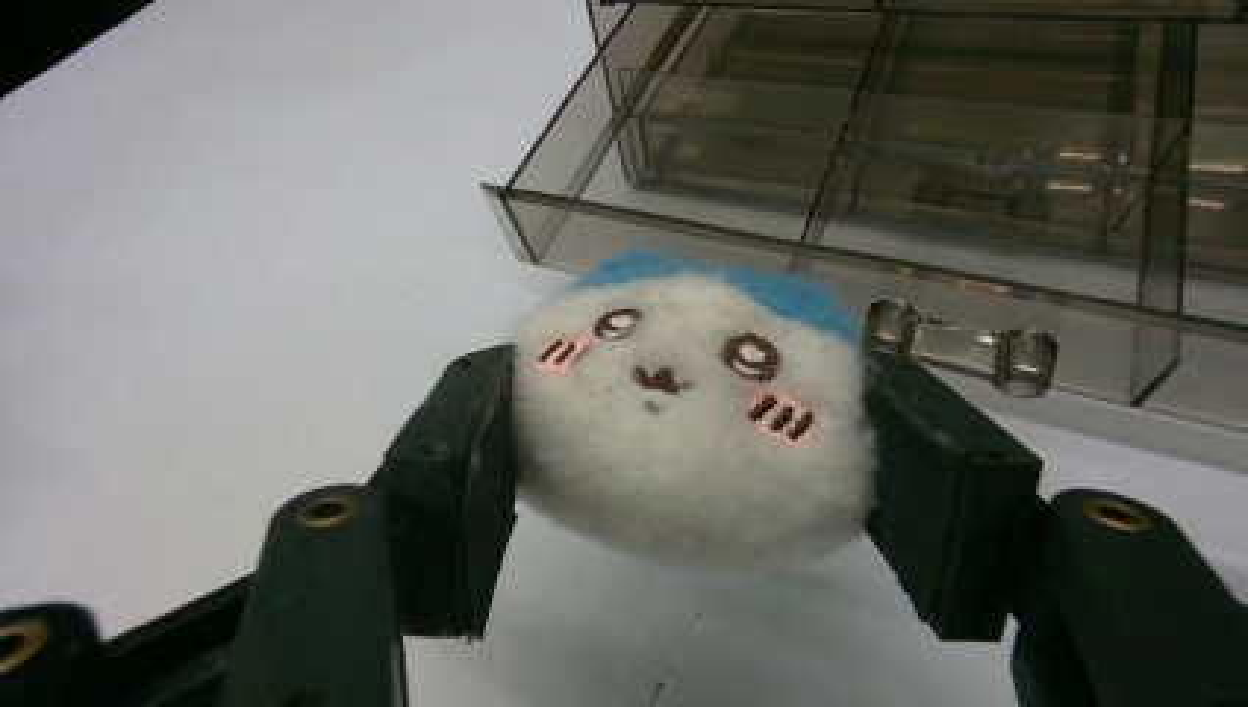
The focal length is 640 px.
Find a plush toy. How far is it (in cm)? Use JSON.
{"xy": [687, 422], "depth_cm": 8.5}
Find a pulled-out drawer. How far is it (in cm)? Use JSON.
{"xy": [943, 207], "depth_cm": 18.0}
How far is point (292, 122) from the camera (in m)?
0.33
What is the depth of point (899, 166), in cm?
18.0
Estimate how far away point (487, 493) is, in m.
0.08
